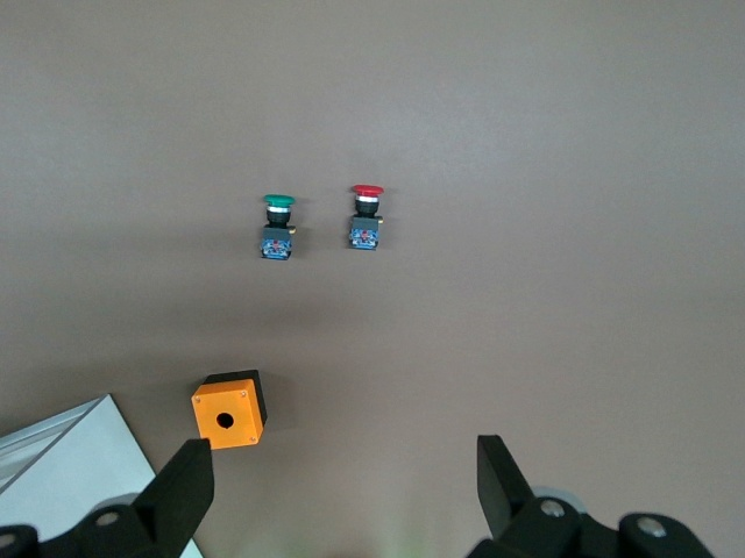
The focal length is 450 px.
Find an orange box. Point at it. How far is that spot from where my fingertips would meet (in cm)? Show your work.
Where the fingertips would meet: pixel (345, 444), depth ≈ 16.4 cm
Orange box: pixel (228, 406), depth ≈ 56.8 cm
Ahead = object depth − fingertip depth = 56.8 − 16.4 = 40.4 cm
Right of the fingertips ≈ -17.4 cm
Down from the fingertips ≈ 9.9 cm
Total distance = √(ahead² + right² + down²) = √(40.4² + (-17.4)² + 9.9²) = 45.1 cm
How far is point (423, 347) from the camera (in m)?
0.624
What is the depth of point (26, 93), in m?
0.536
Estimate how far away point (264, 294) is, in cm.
60.1
